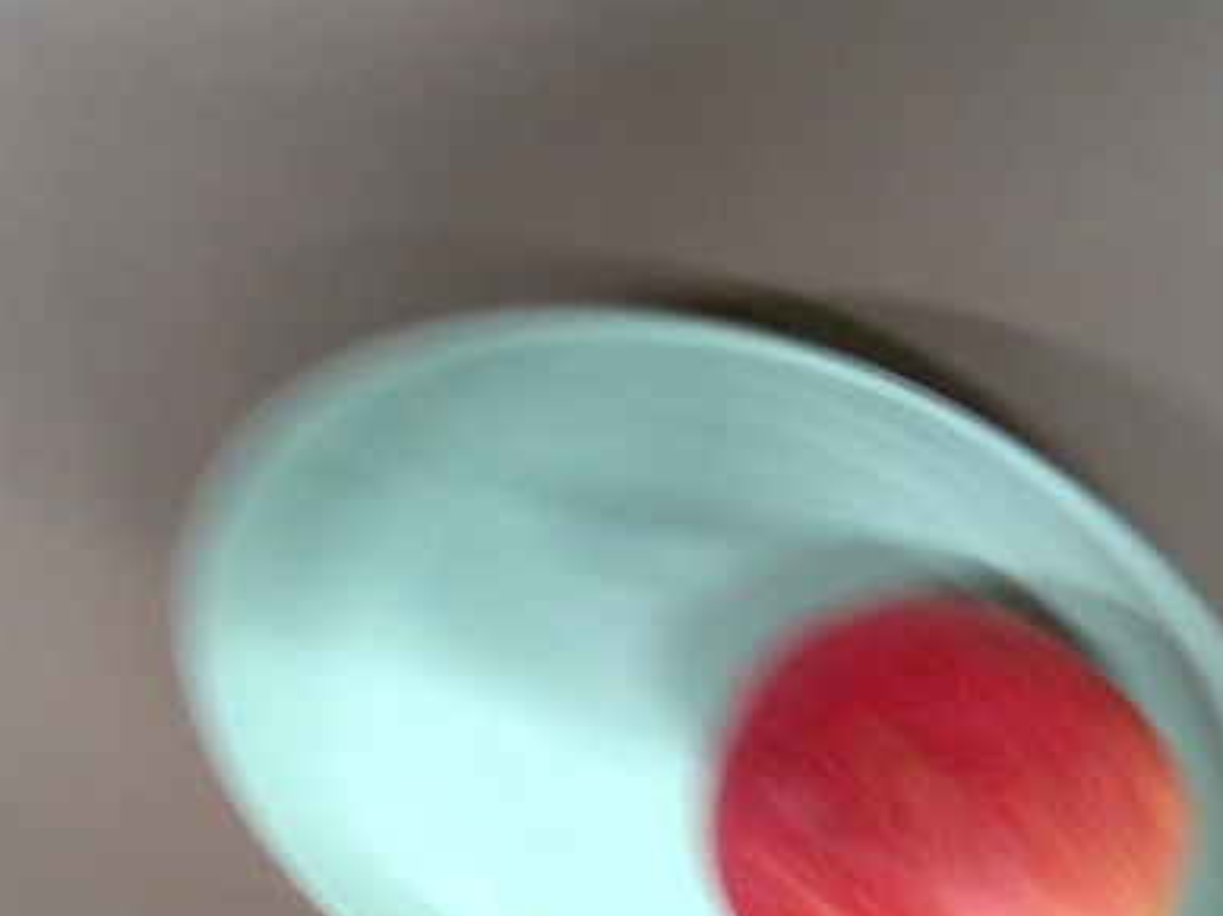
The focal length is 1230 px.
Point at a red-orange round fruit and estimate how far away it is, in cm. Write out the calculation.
Position in the image: (949, 810)
Endpoints: (723, 871), (1187, 791)
Span in the image = √((1187 − 723)² + (871 − 791)²) = 471 px
True span ≈ 7.6 cm
Distance = focal length × true span ÷ span in the image = 1230 × 7.6 ÷ 471 = 19.8 cm
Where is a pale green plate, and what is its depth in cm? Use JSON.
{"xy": [500, 554], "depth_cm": 26.7}
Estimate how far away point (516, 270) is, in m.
0.238
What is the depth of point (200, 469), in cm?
30.5
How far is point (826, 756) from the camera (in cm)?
20.3
